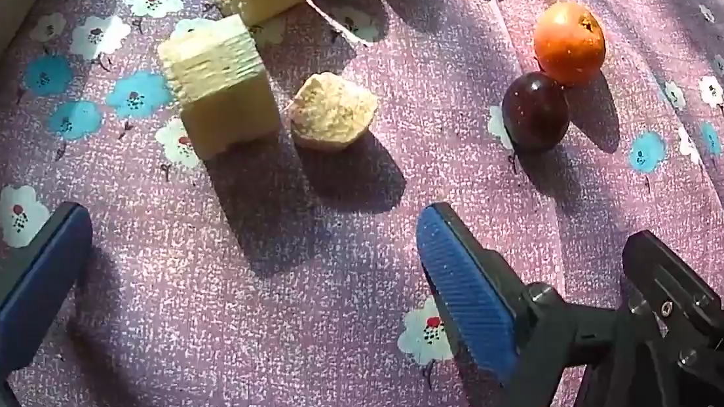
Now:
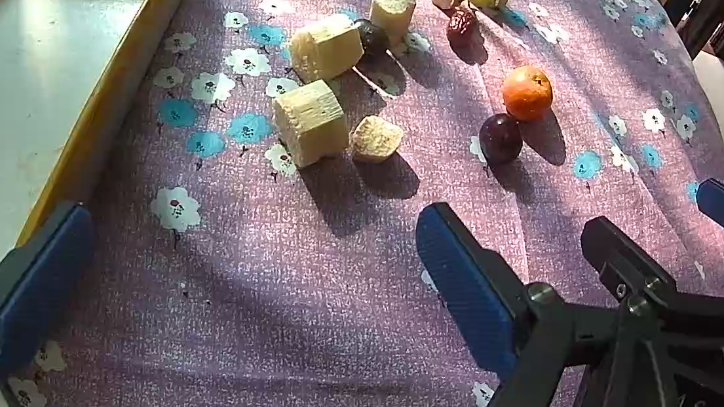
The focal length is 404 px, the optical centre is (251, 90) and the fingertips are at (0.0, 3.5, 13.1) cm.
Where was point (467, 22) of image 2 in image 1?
out of view
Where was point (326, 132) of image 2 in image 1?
[233, 101]
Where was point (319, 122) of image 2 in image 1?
[218, 85]
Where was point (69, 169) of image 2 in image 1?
out of view
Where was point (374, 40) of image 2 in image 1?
out of view
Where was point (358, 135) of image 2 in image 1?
[296, 107]
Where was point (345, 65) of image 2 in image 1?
out of view
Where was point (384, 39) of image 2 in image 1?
out of view
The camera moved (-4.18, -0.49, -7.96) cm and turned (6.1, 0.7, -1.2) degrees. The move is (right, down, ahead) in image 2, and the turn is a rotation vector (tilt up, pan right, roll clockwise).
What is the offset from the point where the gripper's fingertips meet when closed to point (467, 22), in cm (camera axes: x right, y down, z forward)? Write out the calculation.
In image 1: out of view, so can't triangulate
Depth by eye ≈ 25.1 cm
Right of the camera ≈ 15.1 cm
Down from the camera ≈ -4.8 cm
Offset = (right, down, depth) - fingertips = (15.1, -4.8, 25.1) - (0.0, 3.5, 13.1) = (15.1, -8.3, 12.0) cm
Is that point where the fingertips would close? no
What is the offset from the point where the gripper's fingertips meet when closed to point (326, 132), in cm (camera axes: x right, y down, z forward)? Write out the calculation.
In image 1: (233, 101)
Lens distortion: small
Without the rotation = (233, 101) rotated by (-6.1, -0.7, 1.2) degrees = (227, 144)
Shift in x = 227 - 326 = -99 px
Pixels from centre = 227 - 251 = -24 px
Depth = (focal length * move right - pixels from centre * move ahead) / shift = (404 * (-4.18) - (-24) * (-7.96)) / (-99) = (-1688.72 - 191.04) / (-99) = -1879.76 / (-99) = 19.0 cm
Right of the camera = (x - centre x) * depth / focal length = (326 - 251) * 19.0 / 404 = 3.5 cm
Down from the camera = (y - centre y) * depth / focal length = (132 - 90) * 19.0 / 404 = 2.0 cm
Offset = (right, down, depth) - fingertips = (3.5, 2.0, 19.0) - (0.0, 3.5, 13.1) = (3.5, -1.5, 5.9) cm
Is that point where the fingertips would close? no
